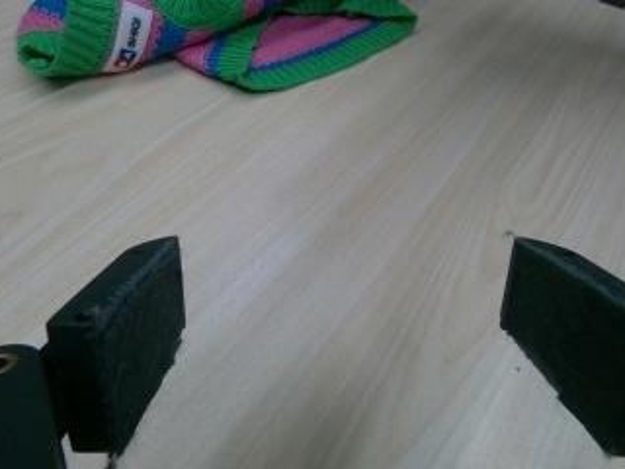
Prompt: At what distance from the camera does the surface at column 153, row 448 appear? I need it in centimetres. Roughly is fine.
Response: 13 centimetres.

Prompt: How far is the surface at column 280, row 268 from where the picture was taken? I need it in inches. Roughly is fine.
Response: 7 inches.

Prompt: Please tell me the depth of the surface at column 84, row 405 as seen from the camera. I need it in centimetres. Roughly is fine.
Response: 6 centimetres.

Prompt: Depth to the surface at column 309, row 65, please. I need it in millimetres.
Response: 250 millimetres.

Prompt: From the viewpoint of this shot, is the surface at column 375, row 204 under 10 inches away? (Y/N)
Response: Y.

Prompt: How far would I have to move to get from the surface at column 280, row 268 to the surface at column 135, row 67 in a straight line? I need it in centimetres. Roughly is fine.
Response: 15 centimetres.

